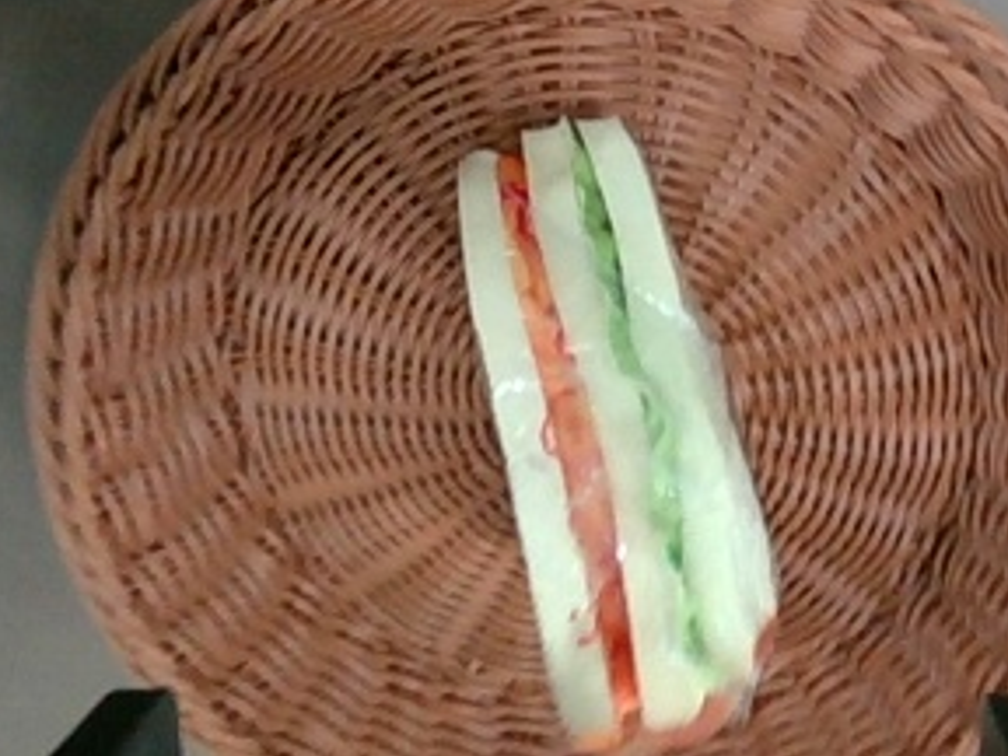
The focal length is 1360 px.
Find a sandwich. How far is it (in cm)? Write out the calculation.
Position in the image: (624, 453)
Edge pixels: (551, 126), (688, 741)
Size in the image = √((688 − 551)² + (741 − 126)²) = 630 px
True size ≈ 15.2 cm
Depth = focal length × true size ÷ size in the image = 1360 × 15.2 ÷ 630 = 32.8 cm
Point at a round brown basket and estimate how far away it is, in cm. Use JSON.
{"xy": [257, 407], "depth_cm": 39.7}
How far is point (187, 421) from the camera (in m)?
0.387
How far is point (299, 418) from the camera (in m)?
0.396
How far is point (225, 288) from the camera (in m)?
0.388
